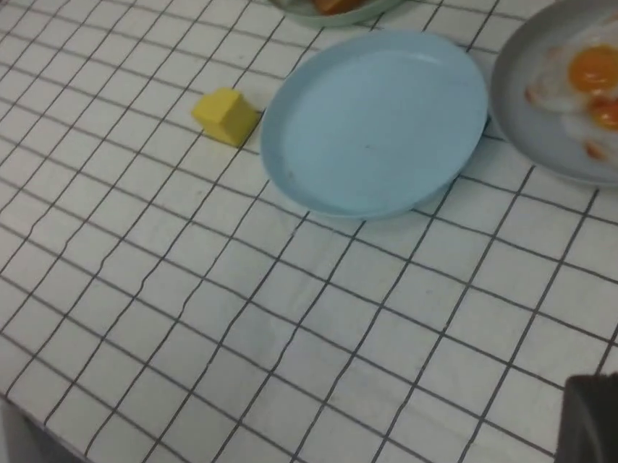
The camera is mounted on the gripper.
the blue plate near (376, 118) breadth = 184 mm.
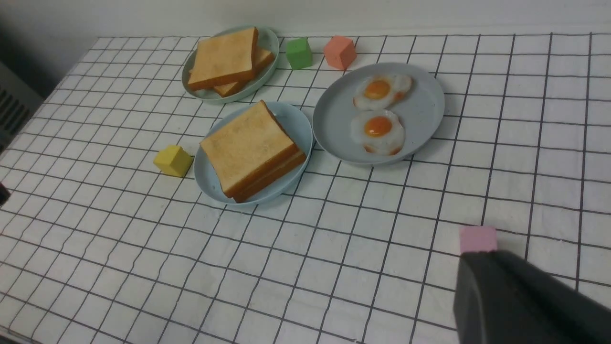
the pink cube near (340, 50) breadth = 48 mm.
